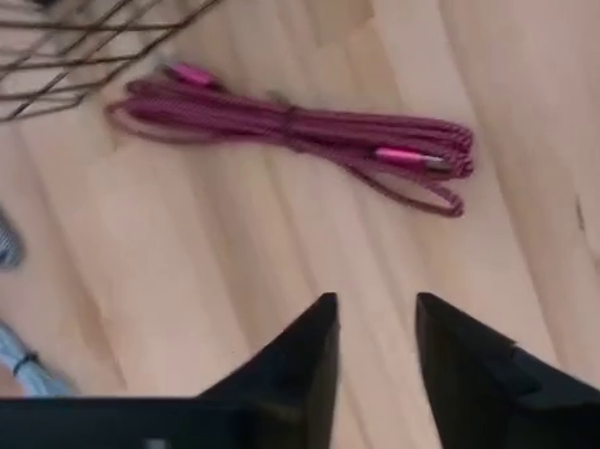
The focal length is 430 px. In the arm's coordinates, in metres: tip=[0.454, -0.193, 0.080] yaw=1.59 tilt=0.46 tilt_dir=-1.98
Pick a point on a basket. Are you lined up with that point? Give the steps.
Basket: at (26, 53)
Going straight down, the gripper lands at: (439, 254)
Error right in the picture ≈ -0.242 m
Error up in the picture ≈ 0.099 m
Picture right, in the arm's axes = (cos(yaw), sin(yaw)) = (cos(1.59), sin(1.59)) = (-0.019, 1.000)
Picture up, in the arm's axes = (-sin(yaw), cos(yaw)) = (-1.000, -0.019)
Move = error right × picture right + error up × picture up = -0.242 × (-0.019, 1.000) + 0.099 × (-1.000, -0.019) = (-0.094, -0.244) m
Goal = tip + move = (0.454, -0.193) + (-0.094, -0.244) = (0.360, -0.437) m
Length of the move = √((-0.094)² + (-0.244)²) = 0.261 m
Lined up (within 0.02 m)? 0.261 ≥ 0.02, so no
